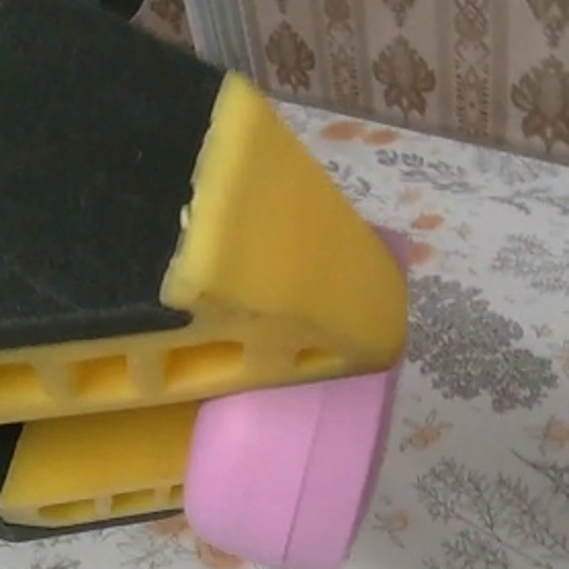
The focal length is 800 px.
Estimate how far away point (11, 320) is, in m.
0.086
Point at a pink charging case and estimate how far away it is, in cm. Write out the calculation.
Position in the image: (285, 461)
Opposite edges: (192, 437), (377, 471)
Span in pixels = sqrt((377 - 192)^2 + (471 - 437)^2) = 188 px
Physical span: about 2.5 cm
Depth = focal length * physical span / span in pixels = 800 * 2.5 / 188 = 10.6 cm
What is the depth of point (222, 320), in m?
0.091
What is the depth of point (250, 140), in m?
0.095
